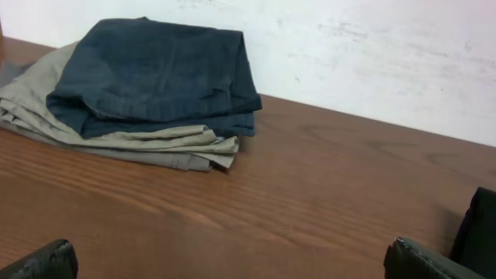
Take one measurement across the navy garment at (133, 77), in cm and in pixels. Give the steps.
True size ≈ 25.5 cm
Endpoints: (59, 78), (250, 76)
Size in the image = √((250 − 59)² + (78 − 76)²) = 191 px
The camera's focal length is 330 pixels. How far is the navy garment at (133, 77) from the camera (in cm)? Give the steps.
Distance from the camera = focal length × true size / size in the image = 330 × 25.5 / 191 = 44.1 cm
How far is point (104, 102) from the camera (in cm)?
35.9
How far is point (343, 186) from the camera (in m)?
0.412
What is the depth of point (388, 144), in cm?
53.0
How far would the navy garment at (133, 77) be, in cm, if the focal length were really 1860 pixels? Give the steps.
Distance from the camera = focal length × true size / size in the image = 1860 × 25.5 / 191 = 248.3 cm
